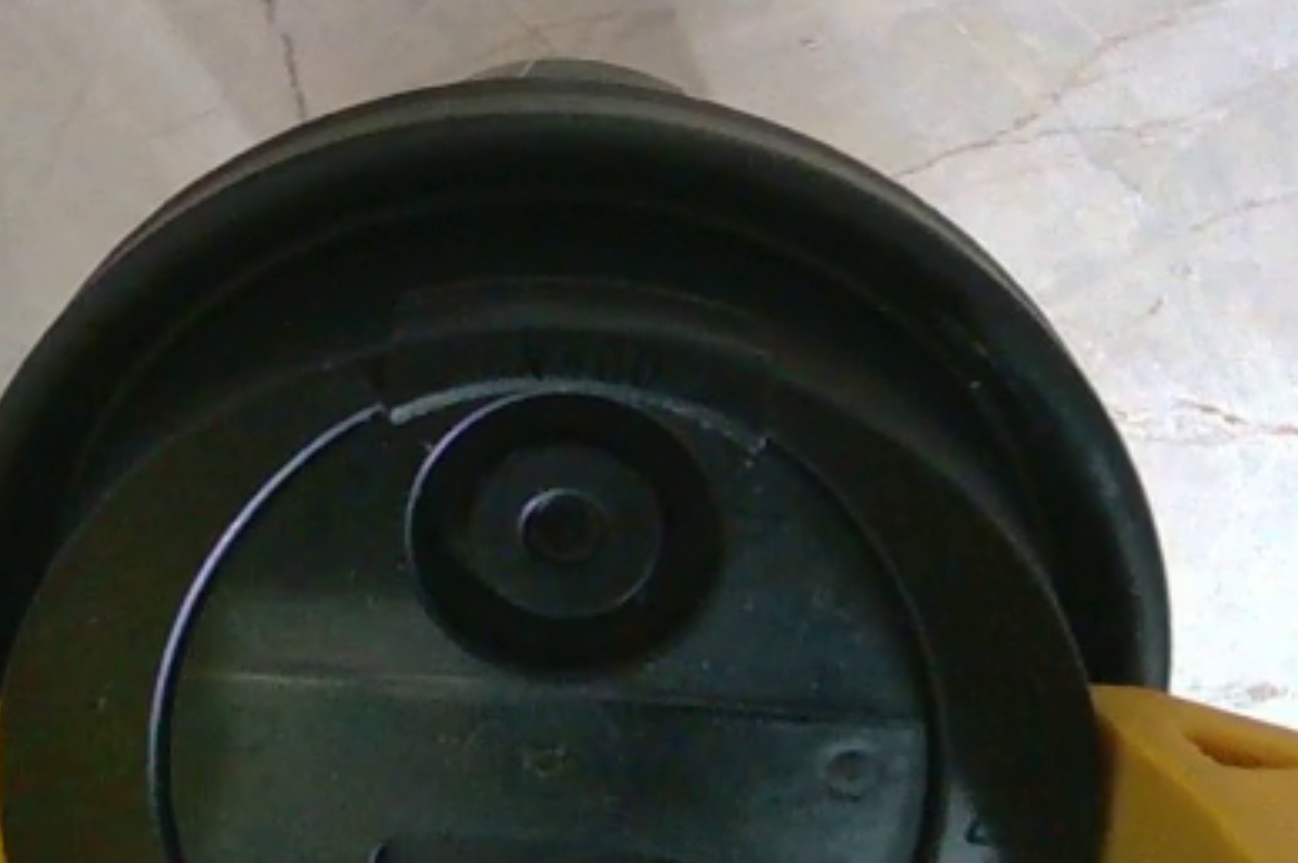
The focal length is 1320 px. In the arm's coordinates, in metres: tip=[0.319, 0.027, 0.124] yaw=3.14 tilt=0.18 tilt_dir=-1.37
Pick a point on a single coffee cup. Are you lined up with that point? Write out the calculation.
Single coffee cup: at (557, 526)
Going straight down, the gripper lands at: (544, 774)
Gap right in the picture ≈ 0.001 m
Gap up in the picture ≈ 0.024 m
Picture right, in the arm's axes = (cos(yaw), sin(yaw)) = (cos(3.14), sin(3.14)) = (-1.000, 0.002)
Picture up, in the arm's axes = (-sin(yaw), cos(yaw)) = (-0.002, -1.000)
Move = gap right · picture right + gap up · picture up = 0.001 · (-1.000, 0.002) + 0.024 · (-0.002, -1.000) = (-0.001, -0.024) m
New position = tip + move = (0.319, 0.027) + (-0.001, -0.024) = (0.318, 0.003) m
Distance to move = √((-0.001)² + (-0.024)²) = 0.024 m
Lined up (within 0.02 m)? 0.024 ≥ 0.02, so no
